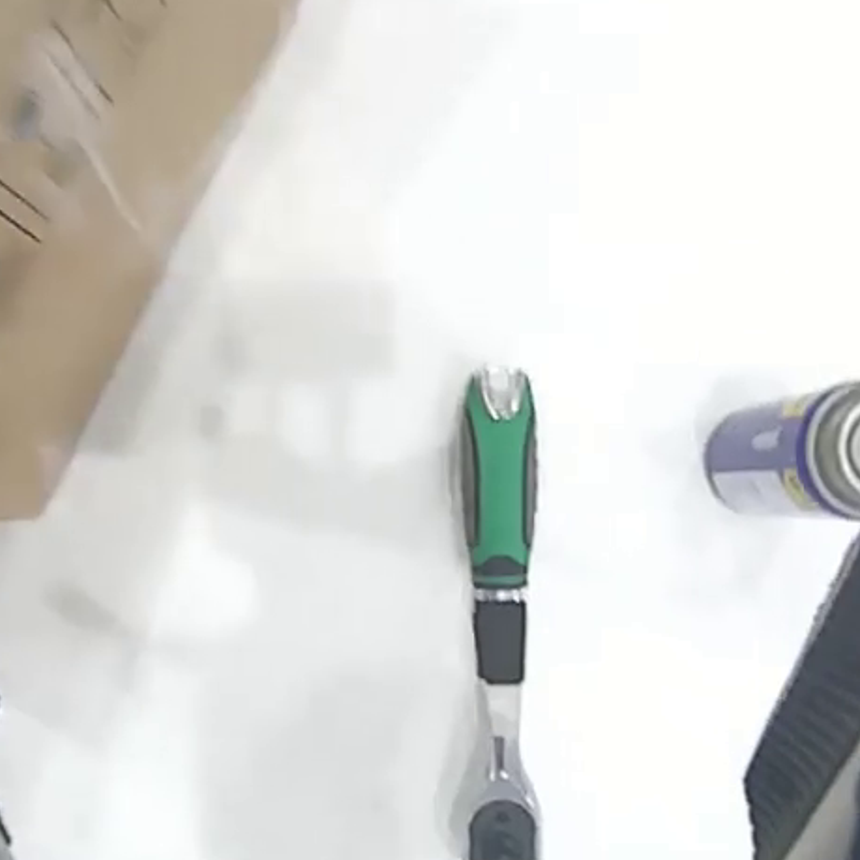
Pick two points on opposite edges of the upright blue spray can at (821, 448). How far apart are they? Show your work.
Physical size ≈ 4.1 cm
Edges: (808, 395), (840, 520)
Apparent size = √((840 - 808)² + (520 - 395)²) = 129 px
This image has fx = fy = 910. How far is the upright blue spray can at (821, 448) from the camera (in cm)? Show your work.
Distance from the camera = focal length · physical size / apparent size = 910 · 4.1 / 129 = 28.9 cm
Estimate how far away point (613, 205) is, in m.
0.369
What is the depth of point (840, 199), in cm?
37.0
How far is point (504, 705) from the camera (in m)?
0.349
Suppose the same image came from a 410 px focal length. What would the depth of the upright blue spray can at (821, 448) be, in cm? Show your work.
Distance from the camera = focal length · physical size / apparent size = 410 · 4.1 / 129 = 13.0 cm
